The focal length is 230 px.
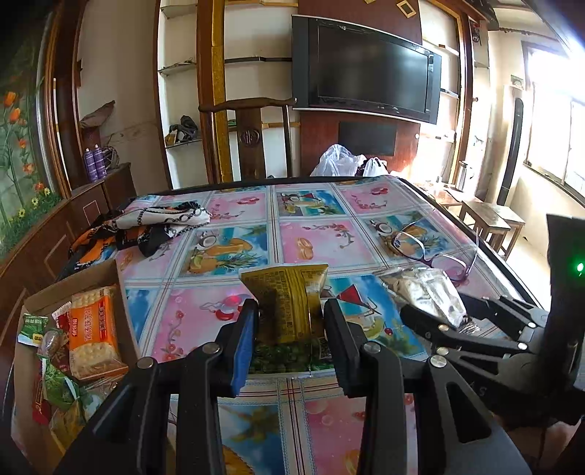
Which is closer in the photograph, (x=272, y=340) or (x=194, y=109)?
(x=272, y=340)

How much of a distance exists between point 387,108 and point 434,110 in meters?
0.512

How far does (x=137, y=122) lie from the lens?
1.121 meters

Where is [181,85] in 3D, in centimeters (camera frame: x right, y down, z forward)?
(-70.0, -102.6, 103.6)

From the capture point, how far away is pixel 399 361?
0.064m

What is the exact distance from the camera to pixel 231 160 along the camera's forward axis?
4.567 feet

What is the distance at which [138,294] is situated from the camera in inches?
9.74

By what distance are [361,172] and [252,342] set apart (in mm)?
1388

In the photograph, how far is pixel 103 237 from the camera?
32.5cm

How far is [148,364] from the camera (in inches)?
2.42

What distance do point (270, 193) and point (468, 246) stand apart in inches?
16.55

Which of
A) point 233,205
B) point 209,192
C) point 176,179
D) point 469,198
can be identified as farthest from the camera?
point 469,198

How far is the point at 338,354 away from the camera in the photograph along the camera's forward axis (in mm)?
80

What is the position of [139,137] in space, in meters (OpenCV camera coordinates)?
(-1.080, -0.768, 1.186)

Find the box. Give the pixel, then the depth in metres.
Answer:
(120, 321), 0.170 metres

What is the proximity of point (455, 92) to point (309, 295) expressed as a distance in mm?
2451

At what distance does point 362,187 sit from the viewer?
517 mm

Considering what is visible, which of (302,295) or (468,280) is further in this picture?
(468,280)
